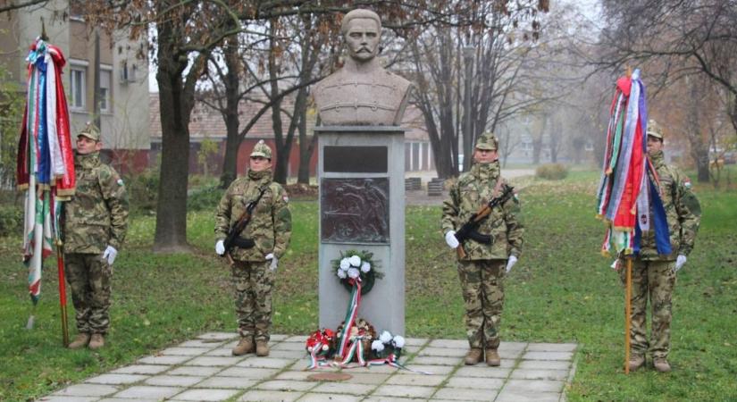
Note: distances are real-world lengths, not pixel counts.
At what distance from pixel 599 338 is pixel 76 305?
5025 mm

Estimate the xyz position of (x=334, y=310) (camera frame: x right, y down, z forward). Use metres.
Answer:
(-0.31, 0.99, 9.05)

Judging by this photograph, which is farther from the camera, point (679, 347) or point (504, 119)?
point (504, 119)

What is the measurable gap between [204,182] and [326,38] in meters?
22.2

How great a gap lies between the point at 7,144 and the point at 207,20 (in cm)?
719

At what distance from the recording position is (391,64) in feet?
117

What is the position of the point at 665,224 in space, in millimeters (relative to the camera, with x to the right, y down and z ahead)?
(2361, 188, 7992)

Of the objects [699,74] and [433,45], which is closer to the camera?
[699,74]

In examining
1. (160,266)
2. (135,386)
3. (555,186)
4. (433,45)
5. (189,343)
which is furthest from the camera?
(555,186)

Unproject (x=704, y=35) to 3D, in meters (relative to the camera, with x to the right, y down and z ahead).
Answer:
(6.34, -3.13, 18.94)

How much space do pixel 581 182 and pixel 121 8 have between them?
37.6 metres

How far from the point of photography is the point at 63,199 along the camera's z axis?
912cm

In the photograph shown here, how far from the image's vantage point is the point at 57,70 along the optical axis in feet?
30.5

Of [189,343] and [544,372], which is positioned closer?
[544,372]

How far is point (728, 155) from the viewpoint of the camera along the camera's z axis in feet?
219

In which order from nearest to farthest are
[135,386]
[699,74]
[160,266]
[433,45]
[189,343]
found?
[135,386] < [189,343] < [160,266] < [699,74] < [433,45]

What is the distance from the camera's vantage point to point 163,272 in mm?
15141

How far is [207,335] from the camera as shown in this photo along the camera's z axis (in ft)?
33.7

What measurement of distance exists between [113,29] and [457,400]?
32.0 ft

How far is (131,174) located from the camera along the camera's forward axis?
1083 inches

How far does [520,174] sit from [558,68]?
28.5m

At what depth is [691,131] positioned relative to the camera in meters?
41.7

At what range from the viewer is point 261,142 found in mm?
8898
